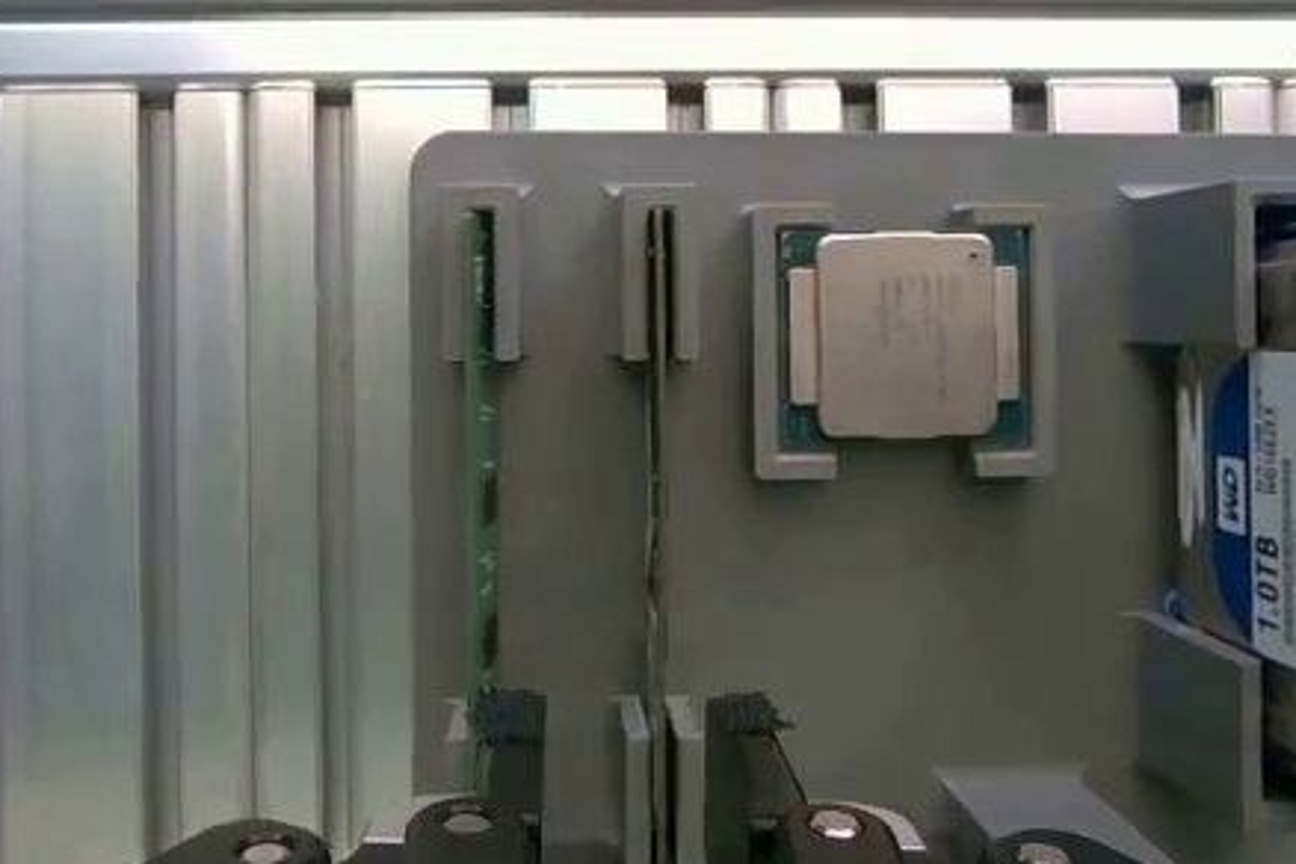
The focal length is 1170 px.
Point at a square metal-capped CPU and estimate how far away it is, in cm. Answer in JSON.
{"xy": [903, 297], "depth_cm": 24.4}
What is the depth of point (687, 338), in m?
0.233
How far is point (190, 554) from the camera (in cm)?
25.6
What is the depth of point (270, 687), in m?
0.256
